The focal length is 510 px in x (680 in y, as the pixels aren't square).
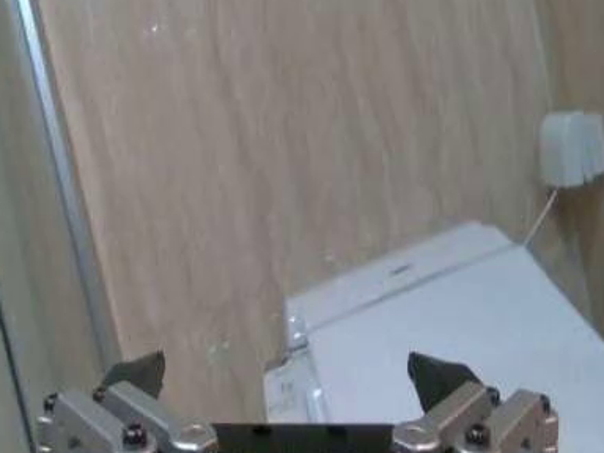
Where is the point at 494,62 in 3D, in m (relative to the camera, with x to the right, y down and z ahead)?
(0.424, -0.274, 1.150)

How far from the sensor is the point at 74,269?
104.9 cm

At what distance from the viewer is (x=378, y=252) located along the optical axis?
44.91 inches

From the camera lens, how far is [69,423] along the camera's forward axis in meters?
0.148

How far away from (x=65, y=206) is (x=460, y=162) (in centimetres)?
85.6

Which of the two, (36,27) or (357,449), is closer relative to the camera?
(357,449)

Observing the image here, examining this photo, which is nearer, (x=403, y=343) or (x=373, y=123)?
(x=403, y=343)

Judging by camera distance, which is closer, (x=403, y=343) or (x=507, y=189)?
(x=403, y=343)

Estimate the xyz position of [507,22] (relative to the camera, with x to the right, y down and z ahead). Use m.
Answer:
(0.451, -0.339, 1.147)

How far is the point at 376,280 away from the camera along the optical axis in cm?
90.7

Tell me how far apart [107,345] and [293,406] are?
475 mm

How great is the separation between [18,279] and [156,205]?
31.2 cm

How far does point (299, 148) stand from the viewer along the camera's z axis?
1.105 meters

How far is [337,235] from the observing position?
3.694 feet

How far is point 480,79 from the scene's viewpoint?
3.770 feet

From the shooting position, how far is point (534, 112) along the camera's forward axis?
1167mm

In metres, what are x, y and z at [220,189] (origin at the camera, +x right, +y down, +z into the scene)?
(-0.175, -0.061, 1.087)

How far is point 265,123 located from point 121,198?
12.99 inches

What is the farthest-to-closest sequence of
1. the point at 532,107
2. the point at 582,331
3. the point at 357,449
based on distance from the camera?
1. the point at 532,107
2. the point at 582,331
3. the point at 357,449

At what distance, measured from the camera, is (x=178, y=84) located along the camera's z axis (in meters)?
1.063

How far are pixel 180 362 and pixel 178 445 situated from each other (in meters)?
1.006

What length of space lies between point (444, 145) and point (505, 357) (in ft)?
1.715

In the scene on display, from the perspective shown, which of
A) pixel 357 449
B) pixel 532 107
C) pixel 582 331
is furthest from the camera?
pixel 532 107
